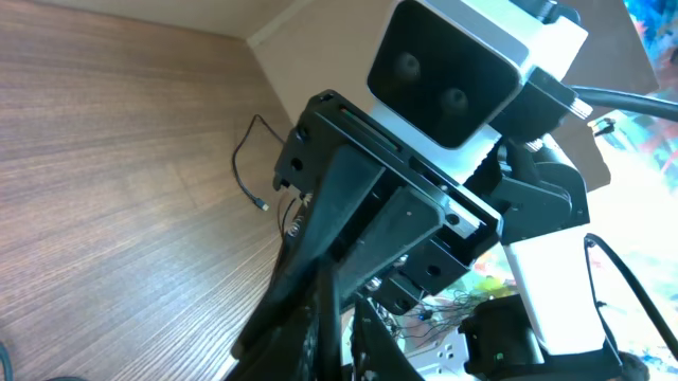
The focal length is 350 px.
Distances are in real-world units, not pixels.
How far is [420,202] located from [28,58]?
590 mm

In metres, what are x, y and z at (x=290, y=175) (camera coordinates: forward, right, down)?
(0.171, -0.024, -0.008)

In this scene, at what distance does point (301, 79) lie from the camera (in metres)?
0.955

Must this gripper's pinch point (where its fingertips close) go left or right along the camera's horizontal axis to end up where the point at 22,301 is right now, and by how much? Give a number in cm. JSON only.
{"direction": "left", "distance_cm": 33.1}

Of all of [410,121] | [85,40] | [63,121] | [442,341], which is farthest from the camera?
[85,40]

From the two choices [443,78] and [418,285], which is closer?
[443,78]

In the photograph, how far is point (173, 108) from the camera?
642 mm

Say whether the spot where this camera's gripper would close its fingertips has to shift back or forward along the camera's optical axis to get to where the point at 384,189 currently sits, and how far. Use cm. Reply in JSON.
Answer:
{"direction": "forward", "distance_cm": 4.3}

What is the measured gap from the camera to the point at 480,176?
0.730 ft

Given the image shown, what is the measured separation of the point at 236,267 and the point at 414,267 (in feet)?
1.680

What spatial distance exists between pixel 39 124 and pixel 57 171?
0.068 meters

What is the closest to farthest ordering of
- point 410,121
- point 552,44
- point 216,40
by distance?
point 552,44 < point 410,121 < point 216,40

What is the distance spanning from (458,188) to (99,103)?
575 mm

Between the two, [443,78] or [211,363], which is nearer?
[443,78]

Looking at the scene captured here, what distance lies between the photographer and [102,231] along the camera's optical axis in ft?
1.476

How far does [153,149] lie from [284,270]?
0.551 meters

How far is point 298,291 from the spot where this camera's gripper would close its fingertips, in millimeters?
19

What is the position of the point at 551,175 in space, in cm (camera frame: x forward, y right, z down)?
(21.0, 13.0, -1.0)

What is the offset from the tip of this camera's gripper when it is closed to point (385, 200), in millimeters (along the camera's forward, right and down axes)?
(44, 19, -30)

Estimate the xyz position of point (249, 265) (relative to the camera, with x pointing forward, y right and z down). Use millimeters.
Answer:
(643, -169, 138)

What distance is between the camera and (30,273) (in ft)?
1.216

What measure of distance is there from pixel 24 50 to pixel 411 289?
0.597 metres

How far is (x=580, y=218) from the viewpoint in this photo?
227 millimetres

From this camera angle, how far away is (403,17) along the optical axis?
0.104 meters

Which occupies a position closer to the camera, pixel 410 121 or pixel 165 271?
pixel 410 121

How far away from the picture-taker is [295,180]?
0.172m

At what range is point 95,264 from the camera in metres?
0.427
